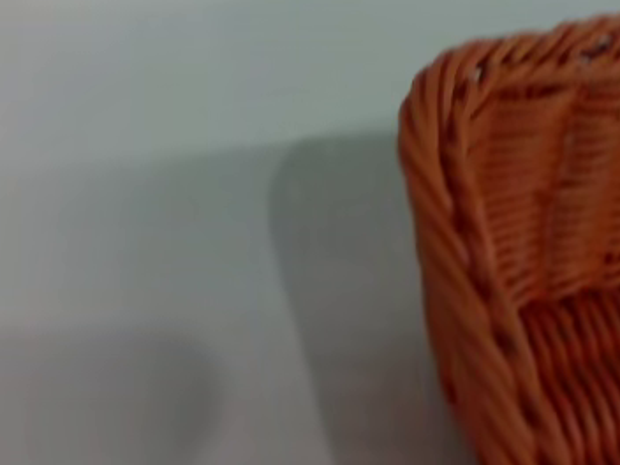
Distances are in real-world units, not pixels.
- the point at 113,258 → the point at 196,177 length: 39 millimeters
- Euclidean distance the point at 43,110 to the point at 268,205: 81 millimeters
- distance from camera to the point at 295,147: 370 millimeters
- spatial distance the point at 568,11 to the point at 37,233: 231 millimeters
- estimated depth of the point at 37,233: 340 millimeters
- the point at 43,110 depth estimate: 357 millimeters
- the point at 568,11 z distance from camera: 434 millimeters
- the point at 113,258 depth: 340 millimeters
